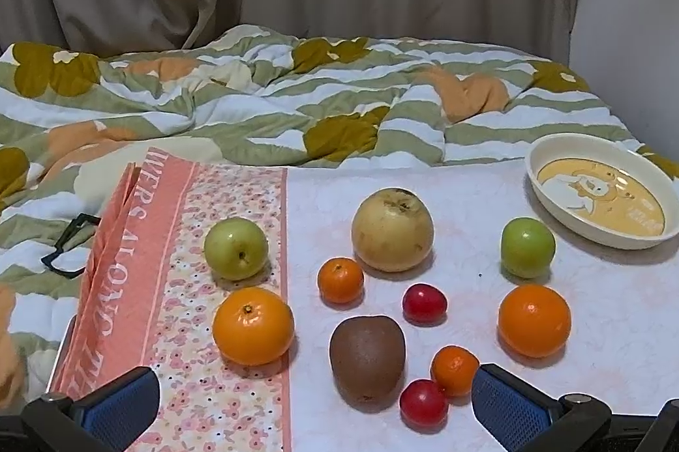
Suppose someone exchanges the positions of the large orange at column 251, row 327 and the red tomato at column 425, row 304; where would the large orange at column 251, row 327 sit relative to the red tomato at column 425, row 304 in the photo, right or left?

Right.

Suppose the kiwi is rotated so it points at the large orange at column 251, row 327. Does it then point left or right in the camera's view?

Left.

